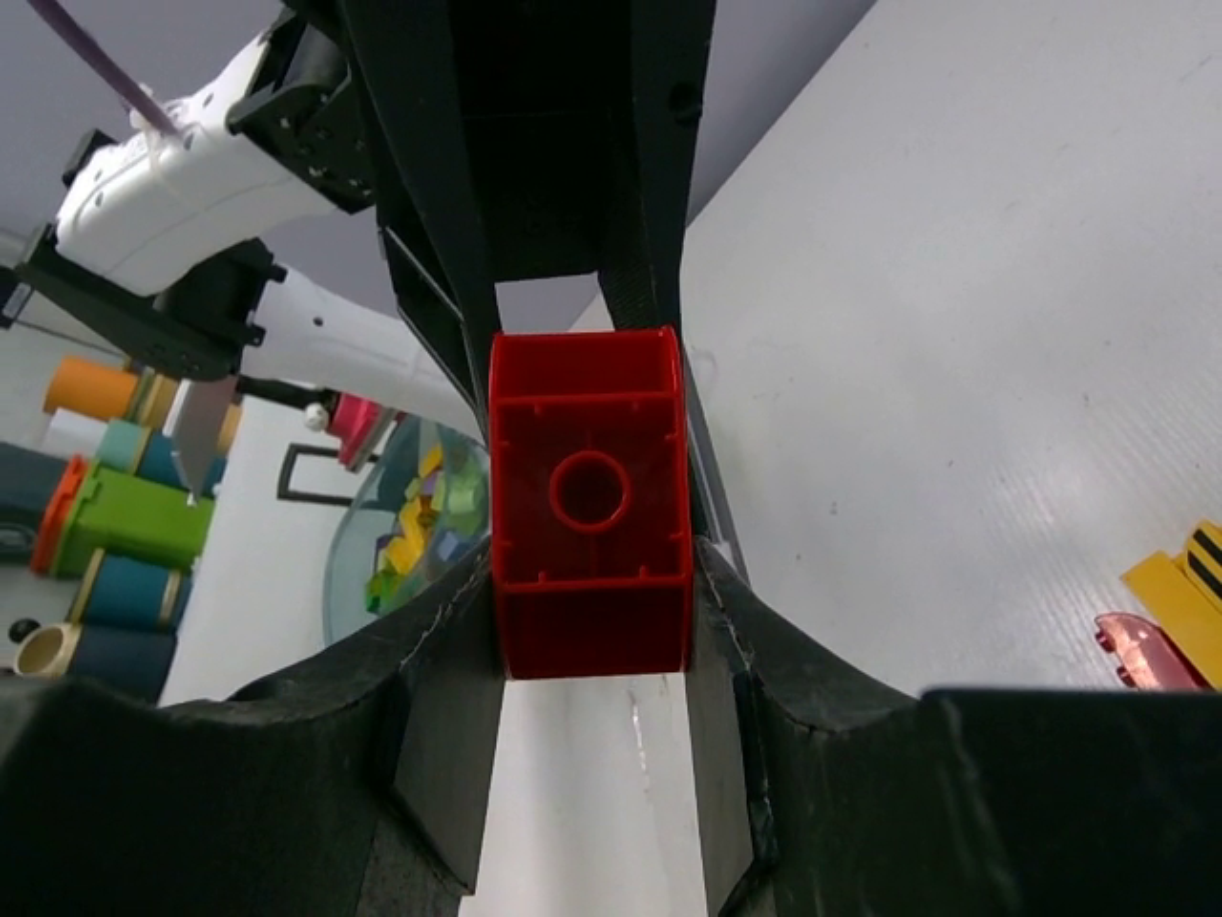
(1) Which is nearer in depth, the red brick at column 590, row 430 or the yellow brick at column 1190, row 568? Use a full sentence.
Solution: The nearer to the camera, of the red brick at column 590, row 430 and the yellow brick at column 1190, row 568, is the red brick.
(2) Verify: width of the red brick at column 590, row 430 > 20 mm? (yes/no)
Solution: Yes
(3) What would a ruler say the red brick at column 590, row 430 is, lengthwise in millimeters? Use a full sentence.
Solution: The estimated length of the red brick at column 590, row 430 is 58 mm.
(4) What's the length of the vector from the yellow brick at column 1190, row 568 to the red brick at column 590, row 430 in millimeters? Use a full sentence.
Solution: Measured point to point, the yellow brick at column 1190, row 568 and the red brick at column 590, row 430 are 284 mm apart.
